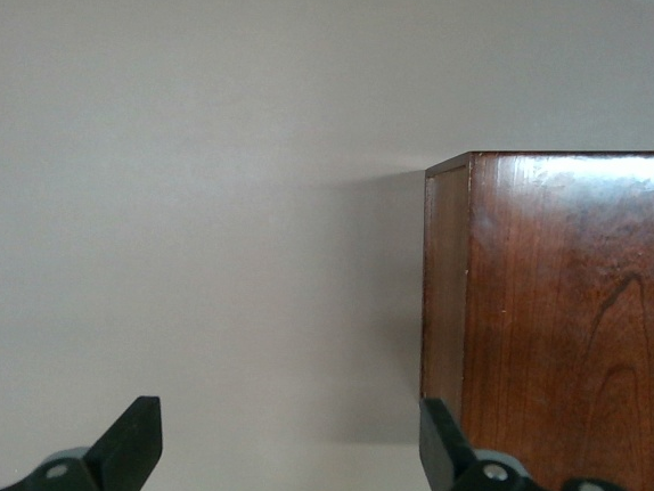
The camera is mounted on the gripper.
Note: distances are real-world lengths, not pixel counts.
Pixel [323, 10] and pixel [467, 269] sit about 16 inches from each other.
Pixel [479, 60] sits 24 inches from the camera.
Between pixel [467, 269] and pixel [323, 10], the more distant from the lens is pixel [323, 10].
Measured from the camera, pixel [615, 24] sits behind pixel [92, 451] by 19 inches.
